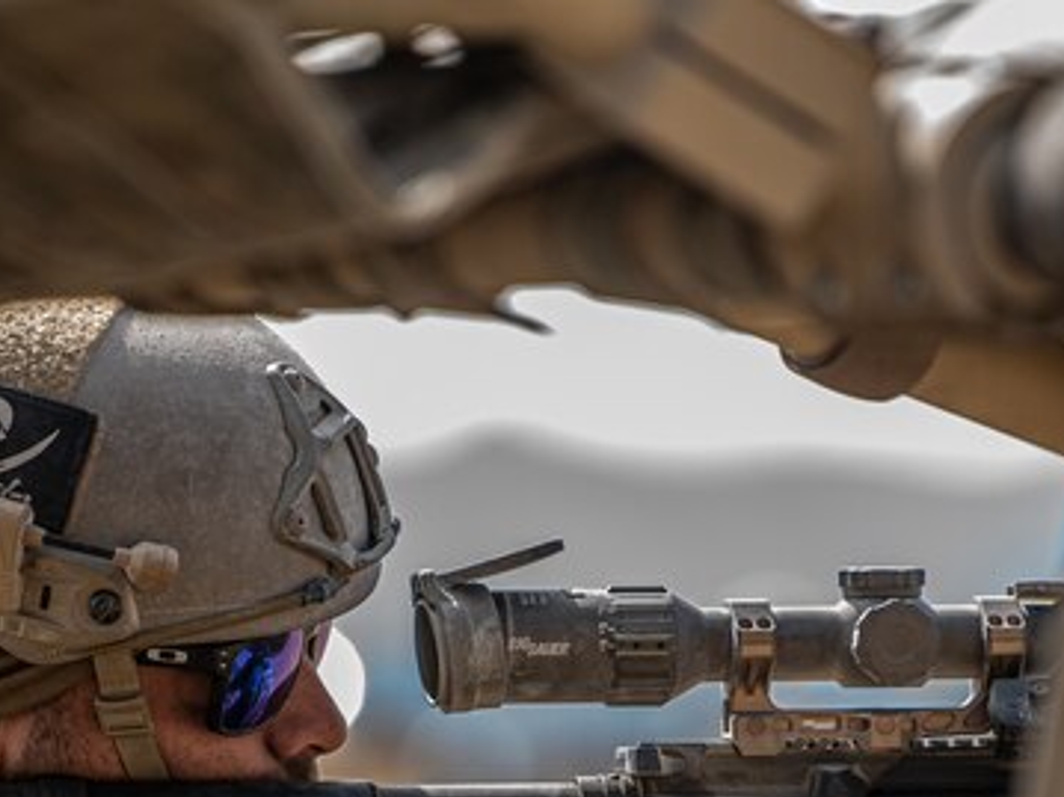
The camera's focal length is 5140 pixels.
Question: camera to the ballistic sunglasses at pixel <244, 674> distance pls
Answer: 2.22 m

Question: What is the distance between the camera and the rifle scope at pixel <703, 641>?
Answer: 2.33 m

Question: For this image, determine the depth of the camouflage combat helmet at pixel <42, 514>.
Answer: 2.12 m

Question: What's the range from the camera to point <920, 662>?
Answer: 2.33 m

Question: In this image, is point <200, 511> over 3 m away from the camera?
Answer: no

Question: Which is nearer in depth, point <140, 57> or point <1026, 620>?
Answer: point <140, 57>

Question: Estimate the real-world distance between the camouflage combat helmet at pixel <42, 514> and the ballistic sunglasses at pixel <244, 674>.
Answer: 0.15 m

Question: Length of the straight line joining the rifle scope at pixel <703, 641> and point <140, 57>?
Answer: 1.13 m

